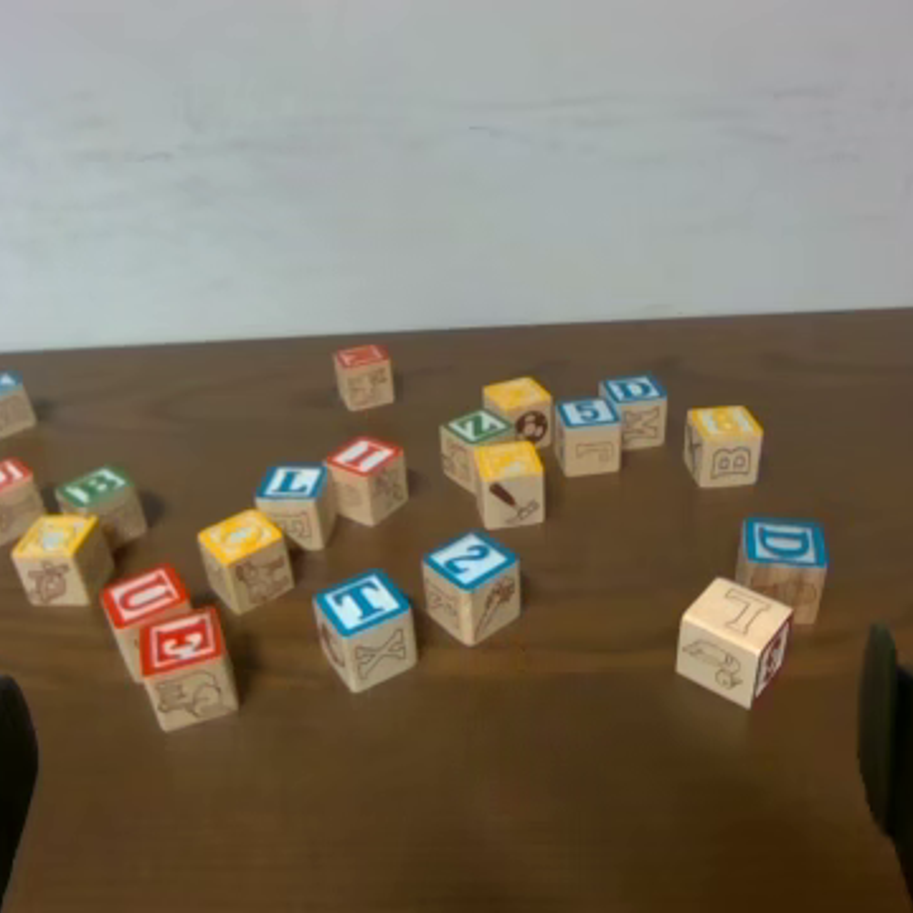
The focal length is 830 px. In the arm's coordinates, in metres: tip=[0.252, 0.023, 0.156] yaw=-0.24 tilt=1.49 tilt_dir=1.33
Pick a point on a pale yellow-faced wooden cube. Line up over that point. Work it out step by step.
Pale yellow-faced wooden cube: pixel (62, 554)
Where the gripper would land: below the picture
Gap right in the picture ≈ -0.182 m
Gap up in the picture ≈ 0.230 m
Picture right, in the arm's axes = (cos(yaw), sin(yaw)) = (cos(-0.24), sin(-0.24)) = (0.971, -0.238)
Picture up, in the arm's axes = (-sin(yaw), cos(yaw)) = (0.238, 0.971)
Move = gap right × picture right + gap up × picture up = -0.182 × (0.971, -0.238) + 0.230 × (0.238, 0.971) = (-0.122, 0.267) m
New position = tip + move = (0.252, 0.023) + (-0.122, 0.267) = (0.130, 0.290) m
Length of the move = √((-0.122)² + 0.267²) = 0.294 m
Lined up already (within 0.02 m)? 0.294 ≥ 0.02, so no
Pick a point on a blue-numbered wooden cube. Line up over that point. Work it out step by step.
Blue-numbered wooden cube: pixel (475, 582)
Where the gripper would land: below the picture
Gap right in the picture ≈ 0.000 m
Gap up in the picture ≈ 0.196 m
Picture right, in the arm's axes = (cos(yaw), sin(yaw)) = (cos(-0.24), sin(-0.24)) = (0.971, -0.238)
Picture up, in the arm's axes = (-sin(yaw), cos(yaw)) = (0.238, 0.971)
Move = gap right × picture right + gap up × picture up = 0.000 × (0.971, -0.238) + 0.196 × (0.238, 0.971) = (0.047, 0.190) m
New position = tip + move = (0.252, 0.023) + (0.047, 0.190) = (0.299, 0.213) m
Length of the move = √(0.047² + 0.190²) = 0.196 m
Lined up already (within 0.02 m)? 0.196 ≥ 0.02, so no
